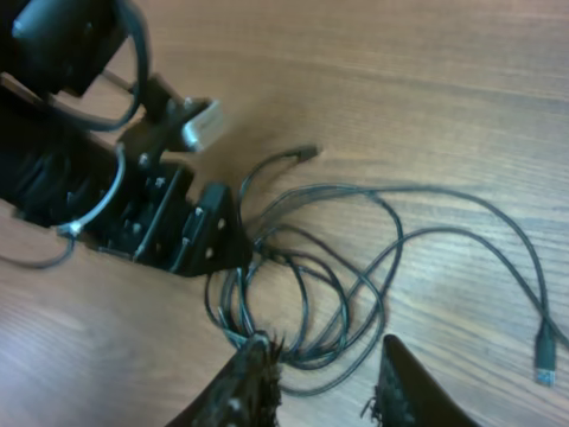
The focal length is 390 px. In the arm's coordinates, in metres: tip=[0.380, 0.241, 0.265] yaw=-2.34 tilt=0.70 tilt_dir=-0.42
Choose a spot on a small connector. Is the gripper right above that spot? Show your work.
Small connector: pixel (545, 350)
Spot straight below the gripper: (417, 313)
Offset right in the picture ≈ 0.101 m
Offset up in the picture ≈ -0.027 m
Picture right, in the arm's axes = (cos(yaw), sin(yaw)) = (cos(-2.34), sin(-2.34)) = (-0.696, -0.718)
Picture up, in the arm's axes = (-sin(yaw), cos(yaw)) = (0.718, -0.696)
Move = offset right * picture right + offset up * picture up = 0.101 * (-0.696, -0.718) + (-0.027) * (0.718, -0.696) = (-0.090, -0.054) m
Target = tip + move = (0.380, 0.241) + (-0.090, -0.054) = (0.290, 0.187) m
Distance to move = sqrt((-0.090)^2 + (-0.054)^2) = 0.105 m
Lined up (within 0.02 m)? 0.105 >= 0.02, so no
